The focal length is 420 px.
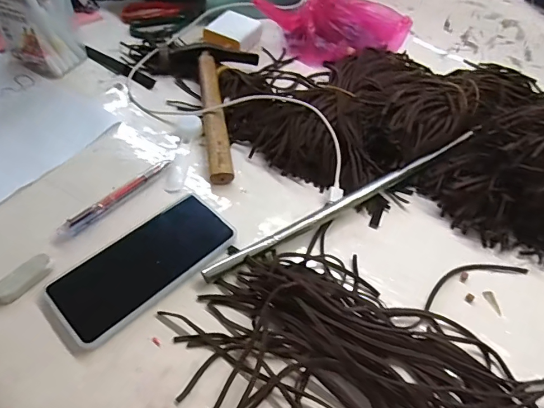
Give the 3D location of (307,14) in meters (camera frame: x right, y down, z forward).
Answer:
(0.051, -0.270, 0.599)

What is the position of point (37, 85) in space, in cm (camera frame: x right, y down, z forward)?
(-31.0, -15.7, 55.7)

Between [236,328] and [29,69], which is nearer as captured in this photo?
[236,328]

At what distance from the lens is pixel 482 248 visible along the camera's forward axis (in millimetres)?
421

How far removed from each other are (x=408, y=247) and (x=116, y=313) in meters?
0.279

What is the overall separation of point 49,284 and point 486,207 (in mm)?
422

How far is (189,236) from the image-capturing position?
398 mm

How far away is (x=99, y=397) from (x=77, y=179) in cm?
25.8

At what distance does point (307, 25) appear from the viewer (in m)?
0.597

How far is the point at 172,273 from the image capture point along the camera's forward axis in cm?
37.8

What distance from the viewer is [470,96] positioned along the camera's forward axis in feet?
1.607

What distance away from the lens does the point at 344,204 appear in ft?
1.408

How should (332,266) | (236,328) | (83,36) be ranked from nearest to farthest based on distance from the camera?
(236,328)
(332,266)
(83,36)

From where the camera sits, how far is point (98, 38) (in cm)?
63.3

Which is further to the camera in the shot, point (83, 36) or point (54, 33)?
point (83, 36)

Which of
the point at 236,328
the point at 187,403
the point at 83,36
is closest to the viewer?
the point at 187,403

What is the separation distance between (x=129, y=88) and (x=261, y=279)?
0.349m

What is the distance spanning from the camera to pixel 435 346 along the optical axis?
348 millimetres

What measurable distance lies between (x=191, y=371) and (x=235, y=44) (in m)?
0.466

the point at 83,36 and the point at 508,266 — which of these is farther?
the point at 83,36

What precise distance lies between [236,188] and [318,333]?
0.189 metres

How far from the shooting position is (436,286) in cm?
38.6

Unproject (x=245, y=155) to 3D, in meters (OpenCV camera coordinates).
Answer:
(-0.031, -0.057, 0.488)
